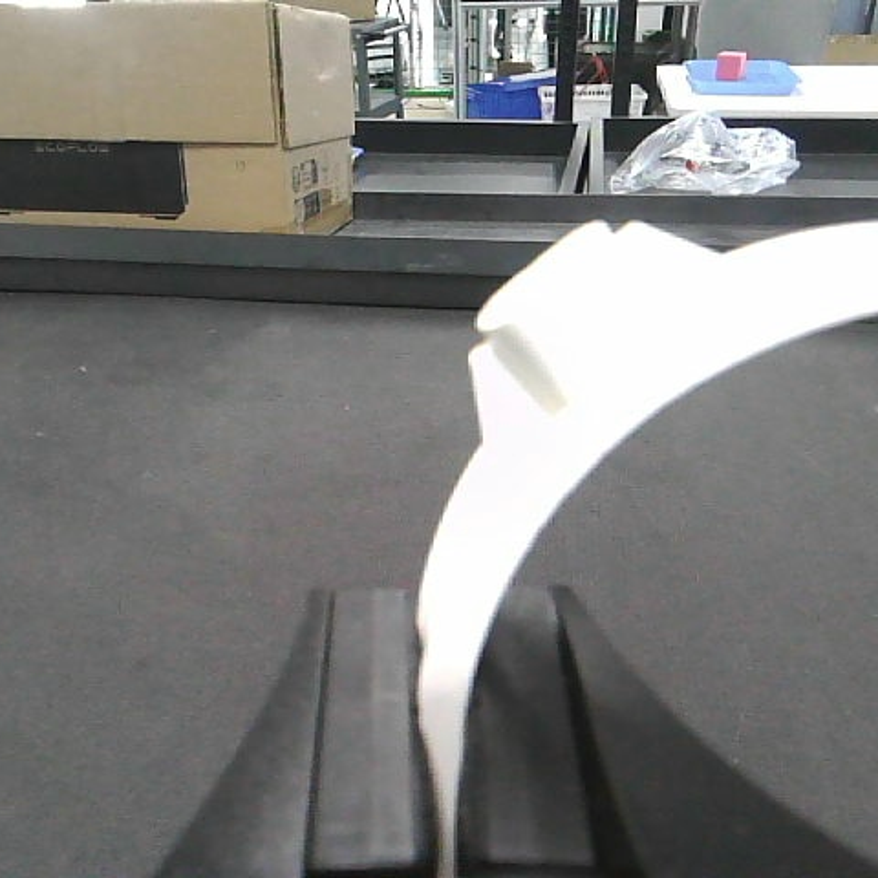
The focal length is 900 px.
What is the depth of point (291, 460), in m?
0.709
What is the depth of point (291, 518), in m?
0.643
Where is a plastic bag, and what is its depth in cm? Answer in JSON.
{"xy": [692, 154], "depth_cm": 156.5}
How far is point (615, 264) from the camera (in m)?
0.109
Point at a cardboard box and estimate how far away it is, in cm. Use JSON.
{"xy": [99, 114], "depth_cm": 93.5}
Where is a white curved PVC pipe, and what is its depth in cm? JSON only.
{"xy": [595, 342], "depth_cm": 10.1}
